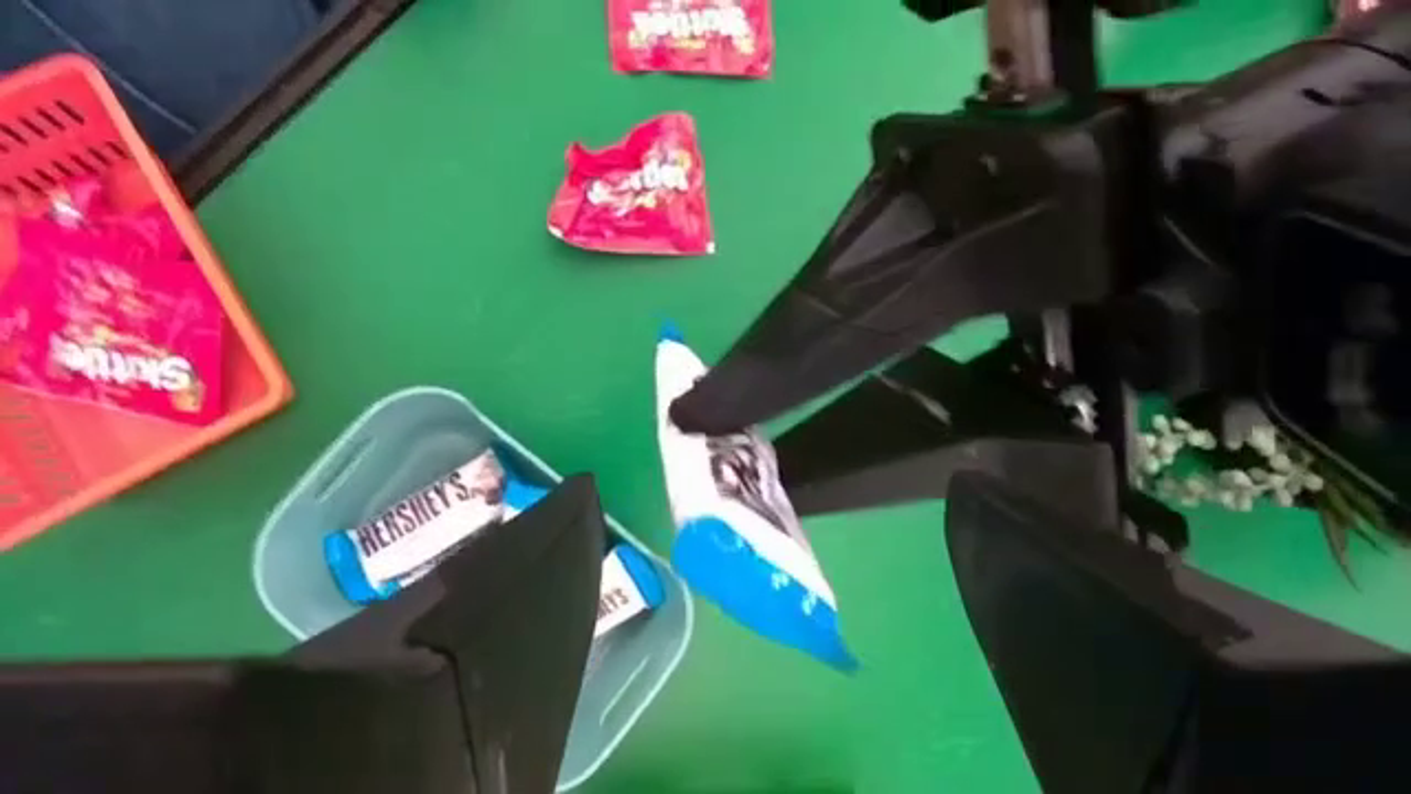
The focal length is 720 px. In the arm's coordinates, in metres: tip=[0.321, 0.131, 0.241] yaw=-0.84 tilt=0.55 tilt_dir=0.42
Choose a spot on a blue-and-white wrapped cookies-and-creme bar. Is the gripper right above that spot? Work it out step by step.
Blue-and-white wrapped cookies-and-creme bar: at (746, 503)
Where the gripper would land: (772, 521)
Gap right in the image: about -0.004 m
Gap up in the image: about 0.002 m
Image right, in the arm's axes = (cos(yaw), sin(yaw)) = (cos(-0.84), sin(-0.84)) = (0.667, -0.745)
Image up, in the arm's axes = (-sin(yaw), cos(yaw)) = (0.745, 0.667)
Move = gap right * image right + gap up * image up = -0.004 * (0.667, -0.745) + 0.002 * (0.745, 0.667) = (-0.001, 0.004) m
Goal = tip + move = (0.321, 0.131) + (-0.001, 0.004) = (0.320, 0.135) m
Length of the move = sqrt((-0.001)^2 + 0.004^2) = 0.004 m
Lined up (within 0.02 m)? 0.004 < 0.02, so yes
